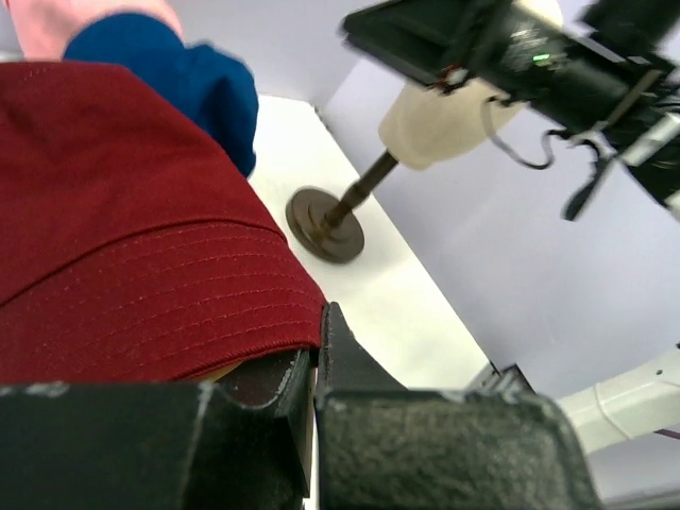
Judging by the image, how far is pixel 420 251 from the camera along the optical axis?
37.37 inches

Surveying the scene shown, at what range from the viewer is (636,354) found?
2.384 ft

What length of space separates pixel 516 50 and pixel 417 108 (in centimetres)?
22.0

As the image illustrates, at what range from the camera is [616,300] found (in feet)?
2.40

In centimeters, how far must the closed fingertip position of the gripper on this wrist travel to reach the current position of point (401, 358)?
55.3

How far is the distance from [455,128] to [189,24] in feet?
1.47

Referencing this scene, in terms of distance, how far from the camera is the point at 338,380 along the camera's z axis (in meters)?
0.08

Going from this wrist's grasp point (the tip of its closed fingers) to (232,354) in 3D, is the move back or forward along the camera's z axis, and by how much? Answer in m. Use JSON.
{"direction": "back", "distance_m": 0.057}

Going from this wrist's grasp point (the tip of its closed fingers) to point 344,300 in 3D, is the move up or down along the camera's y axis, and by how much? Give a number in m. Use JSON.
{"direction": "down", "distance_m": 0.047}

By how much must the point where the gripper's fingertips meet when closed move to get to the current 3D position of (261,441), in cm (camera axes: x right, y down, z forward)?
(-0.4, 0.4, -10.0)

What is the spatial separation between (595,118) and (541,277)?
55.2 centimetres

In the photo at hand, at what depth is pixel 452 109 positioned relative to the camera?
478 mm

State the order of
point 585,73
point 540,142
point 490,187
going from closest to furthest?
point 585,73, point 540,142, point 490,187

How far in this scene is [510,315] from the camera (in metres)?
0.85

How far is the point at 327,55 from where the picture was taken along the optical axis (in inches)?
34.33

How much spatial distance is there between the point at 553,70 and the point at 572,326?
623mm

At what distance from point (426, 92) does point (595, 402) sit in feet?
1.34

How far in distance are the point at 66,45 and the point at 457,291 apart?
2.572ft

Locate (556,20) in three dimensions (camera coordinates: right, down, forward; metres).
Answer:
(0.225, -0.246, 0.425)

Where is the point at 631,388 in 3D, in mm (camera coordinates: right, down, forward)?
(320, 140, 450)

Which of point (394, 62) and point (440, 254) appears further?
point (440, 254)

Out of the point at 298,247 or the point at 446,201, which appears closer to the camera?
the point at 298,247

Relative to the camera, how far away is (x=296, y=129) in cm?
87.8

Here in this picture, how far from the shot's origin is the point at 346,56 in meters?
0.91

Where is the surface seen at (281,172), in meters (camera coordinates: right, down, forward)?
(-0.103, -0.158, 0.757)

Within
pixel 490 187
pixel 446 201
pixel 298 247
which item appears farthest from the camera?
pixel 446 201

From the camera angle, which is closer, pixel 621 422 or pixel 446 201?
pixel 621 422
